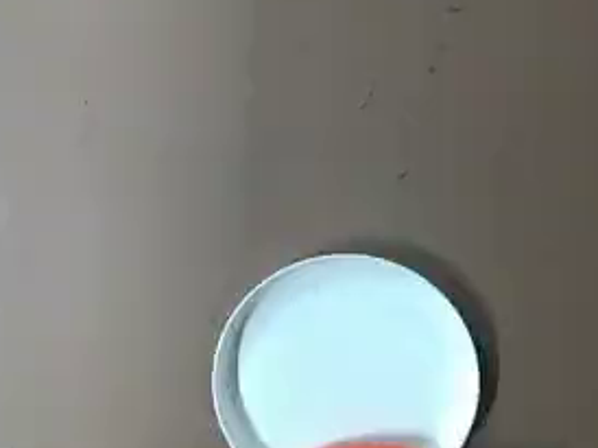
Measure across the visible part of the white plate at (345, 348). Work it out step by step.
True size ≈ 18.4 cm
Opposite edges: (214, 392), (475, 351)
Apparent size = sqrt((475 - 214)^2 + (392 - 351)^2) = 264 px
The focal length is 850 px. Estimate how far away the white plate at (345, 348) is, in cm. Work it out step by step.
Depth = focal length * true size / apparent size = 850 * 18.4 / 264 = 59.2 cm
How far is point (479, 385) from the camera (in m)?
0.59
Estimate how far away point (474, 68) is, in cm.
57.4
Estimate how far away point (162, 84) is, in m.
0.58
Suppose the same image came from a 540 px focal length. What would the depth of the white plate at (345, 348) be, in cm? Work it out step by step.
Depth = focal length * true size / apparent size = 540 * 18.4 / 264 = 37.6 cm
